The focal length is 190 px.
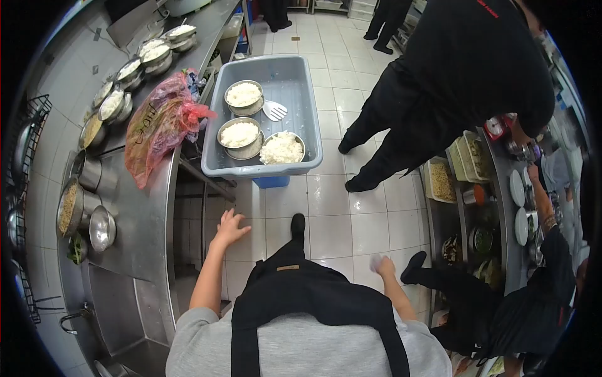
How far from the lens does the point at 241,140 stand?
67.5 centimetres

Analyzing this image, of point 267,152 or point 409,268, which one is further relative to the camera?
point 409,268

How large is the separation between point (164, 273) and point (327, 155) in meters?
1.295

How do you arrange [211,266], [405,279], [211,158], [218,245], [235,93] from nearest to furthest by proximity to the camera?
[211,266] < [218,245] < [211,158] < [235,93] < [405,279]

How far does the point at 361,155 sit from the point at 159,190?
1313 mm

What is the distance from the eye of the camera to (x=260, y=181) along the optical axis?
1178 millimetres

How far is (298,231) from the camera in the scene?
1212 millimetres

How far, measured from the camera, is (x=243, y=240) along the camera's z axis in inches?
48.35

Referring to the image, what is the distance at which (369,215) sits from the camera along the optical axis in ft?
4.321

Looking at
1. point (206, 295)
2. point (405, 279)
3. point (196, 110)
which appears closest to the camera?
point (206, 295)

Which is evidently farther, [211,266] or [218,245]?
[218,245]

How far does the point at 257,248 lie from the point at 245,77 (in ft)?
3.407

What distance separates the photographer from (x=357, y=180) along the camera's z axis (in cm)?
119.3

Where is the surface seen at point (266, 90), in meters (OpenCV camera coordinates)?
(-0.178, -0.542, 0.875)

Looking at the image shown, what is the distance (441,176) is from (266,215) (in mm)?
1296

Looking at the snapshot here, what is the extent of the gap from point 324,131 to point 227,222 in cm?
121.8

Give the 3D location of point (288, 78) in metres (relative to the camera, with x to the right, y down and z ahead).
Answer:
(-0.064, -0.598, 0.854)

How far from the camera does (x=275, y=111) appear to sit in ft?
2.764

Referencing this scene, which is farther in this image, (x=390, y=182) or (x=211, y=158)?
(x=390, y=182)

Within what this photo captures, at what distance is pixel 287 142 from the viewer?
71.3 cm

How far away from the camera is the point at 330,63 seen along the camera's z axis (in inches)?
66.26

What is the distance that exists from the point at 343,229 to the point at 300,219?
30.7 cm

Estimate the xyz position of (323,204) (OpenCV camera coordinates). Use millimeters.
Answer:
(152, 57, 1314)
